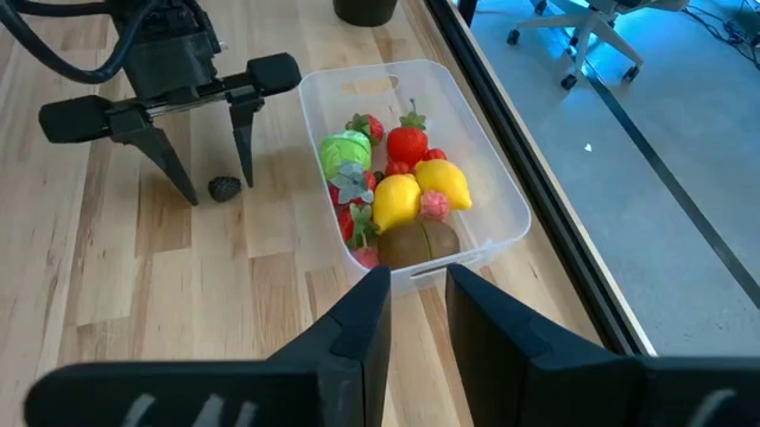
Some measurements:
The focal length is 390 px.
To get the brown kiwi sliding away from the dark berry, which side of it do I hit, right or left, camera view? left
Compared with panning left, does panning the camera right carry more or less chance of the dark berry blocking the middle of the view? less
